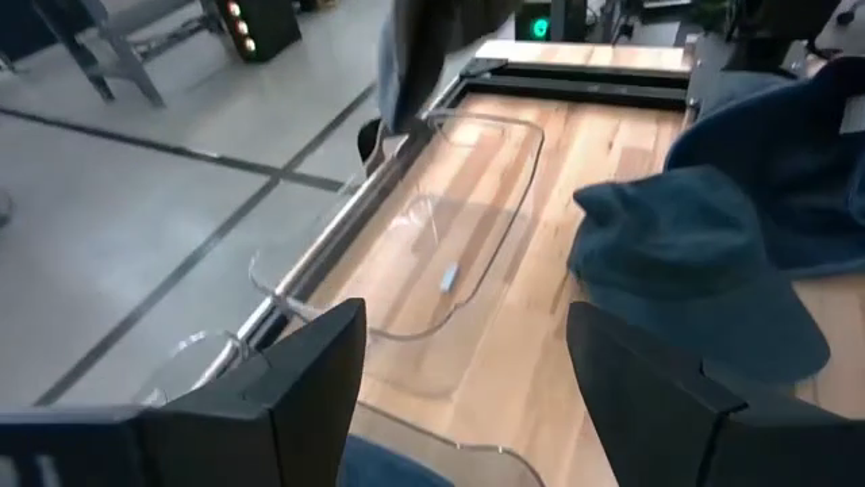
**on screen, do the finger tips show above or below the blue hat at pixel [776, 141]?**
below

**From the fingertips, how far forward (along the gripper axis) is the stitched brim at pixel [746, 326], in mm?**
179

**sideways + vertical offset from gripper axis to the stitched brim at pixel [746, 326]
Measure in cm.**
right: 21.4, down: 10.6

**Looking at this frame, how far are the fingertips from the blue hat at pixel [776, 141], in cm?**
44.5

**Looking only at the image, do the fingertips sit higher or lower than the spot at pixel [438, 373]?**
higher

